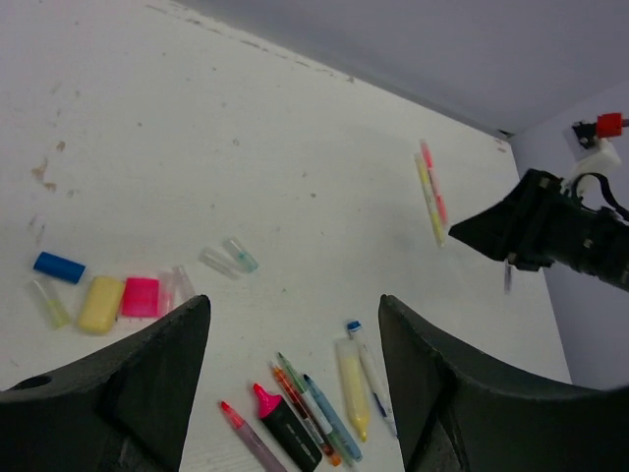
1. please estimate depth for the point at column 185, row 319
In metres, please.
0.116 m
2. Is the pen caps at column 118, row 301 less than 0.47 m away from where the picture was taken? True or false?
true
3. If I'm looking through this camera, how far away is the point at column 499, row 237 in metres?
0.402 m
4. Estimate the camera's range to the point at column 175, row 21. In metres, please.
0.417 m
